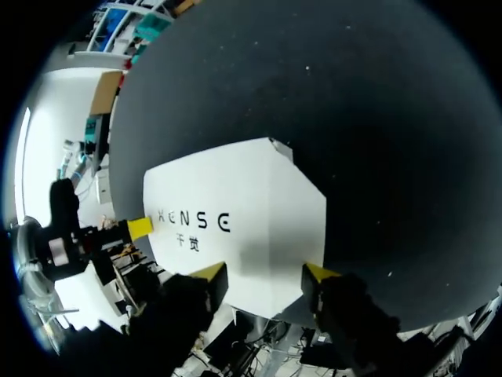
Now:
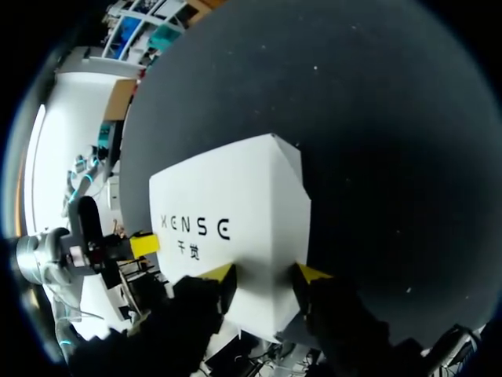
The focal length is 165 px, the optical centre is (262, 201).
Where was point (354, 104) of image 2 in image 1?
[345, 105]
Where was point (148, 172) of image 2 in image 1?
[140, 166]
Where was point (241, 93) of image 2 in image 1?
[233, 89]
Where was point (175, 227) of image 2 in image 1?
[173, 221]
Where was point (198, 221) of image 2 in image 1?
[198, 215]
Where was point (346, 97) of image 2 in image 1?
[337, 98]
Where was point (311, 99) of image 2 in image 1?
[303, 98]
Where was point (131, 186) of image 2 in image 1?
[122, 181]
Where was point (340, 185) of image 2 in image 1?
[328, 181]
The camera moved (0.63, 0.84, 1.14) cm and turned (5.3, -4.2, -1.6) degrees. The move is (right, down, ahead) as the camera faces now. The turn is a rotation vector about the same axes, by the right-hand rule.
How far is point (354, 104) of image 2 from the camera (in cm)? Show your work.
In image 1: (345, 105)
Lens distortion: too large to triangulate
Depth by eye ≈ 9.8 cm
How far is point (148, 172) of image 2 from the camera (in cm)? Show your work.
In image 1: (140, 166)
Lens distortion: too large to triangulate
Depth by eye ≈ 28.9 cm
